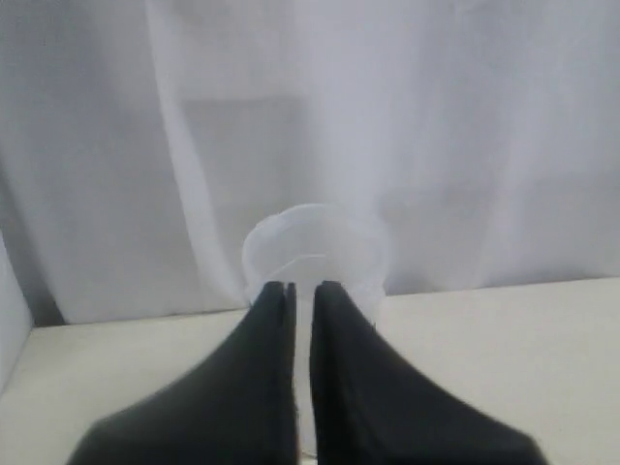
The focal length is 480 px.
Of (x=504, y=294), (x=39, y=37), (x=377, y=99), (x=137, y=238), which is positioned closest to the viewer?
(x=39, y=37)

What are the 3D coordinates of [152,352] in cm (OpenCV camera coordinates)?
(-13.8, 12.5, 42.6)

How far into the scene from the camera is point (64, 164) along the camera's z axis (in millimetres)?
351

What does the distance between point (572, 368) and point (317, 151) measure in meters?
0.28

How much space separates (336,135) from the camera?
0.35 meters

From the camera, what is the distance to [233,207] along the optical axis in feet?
1.28

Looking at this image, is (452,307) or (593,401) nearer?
(593,401)

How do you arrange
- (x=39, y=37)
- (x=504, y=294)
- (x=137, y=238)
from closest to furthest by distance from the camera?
(x=39, y=37) → (x=137, y=238) → (x=504, y=294)

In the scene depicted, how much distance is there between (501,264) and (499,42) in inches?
8.69

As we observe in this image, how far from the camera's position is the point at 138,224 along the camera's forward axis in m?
0.39

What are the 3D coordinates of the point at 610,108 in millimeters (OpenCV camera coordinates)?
(228, -77, 364)

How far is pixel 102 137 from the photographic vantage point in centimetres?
33.8

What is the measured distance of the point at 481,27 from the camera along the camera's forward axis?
1.030 feet

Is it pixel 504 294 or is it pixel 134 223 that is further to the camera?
pixel 504 294

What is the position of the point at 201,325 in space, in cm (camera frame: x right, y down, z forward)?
(-9.9, 10.7, 44.8)

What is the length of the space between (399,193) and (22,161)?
11.31 inches

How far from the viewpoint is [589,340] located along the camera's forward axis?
1.386ft

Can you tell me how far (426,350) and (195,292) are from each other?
0.21m

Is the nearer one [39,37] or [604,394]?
[39,37]

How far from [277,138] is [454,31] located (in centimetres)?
14.0

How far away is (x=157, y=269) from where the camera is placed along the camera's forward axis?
424 millimetres

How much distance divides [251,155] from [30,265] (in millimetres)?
220

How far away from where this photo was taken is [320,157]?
36.5 centimetres
